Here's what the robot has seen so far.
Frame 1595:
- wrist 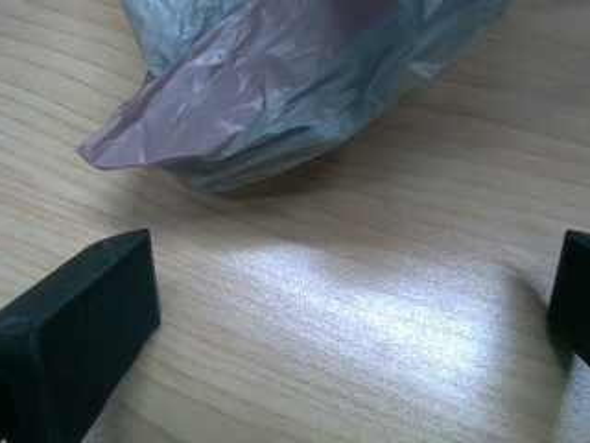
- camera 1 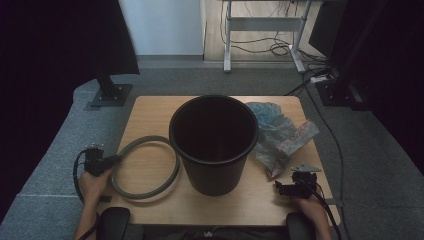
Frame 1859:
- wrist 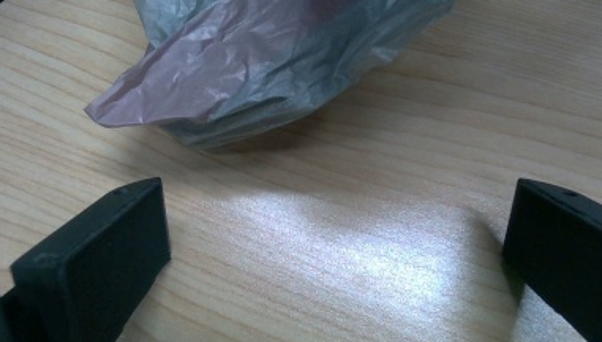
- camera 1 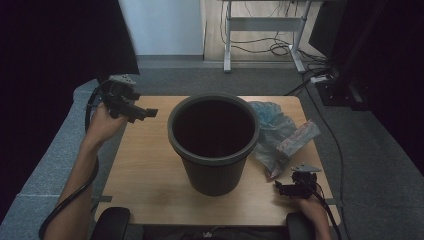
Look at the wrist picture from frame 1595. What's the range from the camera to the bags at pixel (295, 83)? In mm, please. 84 millimeters
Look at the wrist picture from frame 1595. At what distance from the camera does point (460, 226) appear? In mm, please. 107 millimeters
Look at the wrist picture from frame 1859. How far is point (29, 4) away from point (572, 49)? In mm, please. 222 millimeters
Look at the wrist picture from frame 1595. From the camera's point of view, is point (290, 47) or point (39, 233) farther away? Point (39, 233)
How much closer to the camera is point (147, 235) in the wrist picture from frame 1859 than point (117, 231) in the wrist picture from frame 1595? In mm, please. 36 millimeters
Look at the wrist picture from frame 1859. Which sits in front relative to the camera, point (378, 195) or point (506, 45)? Point (378, 195)
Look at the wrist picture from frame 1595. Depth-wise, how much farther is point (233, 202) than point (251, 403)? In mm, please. 23 millimeters
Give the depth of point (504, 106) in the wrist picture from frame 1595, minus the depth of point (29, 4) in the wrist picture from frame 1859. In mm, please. -21 millimeters
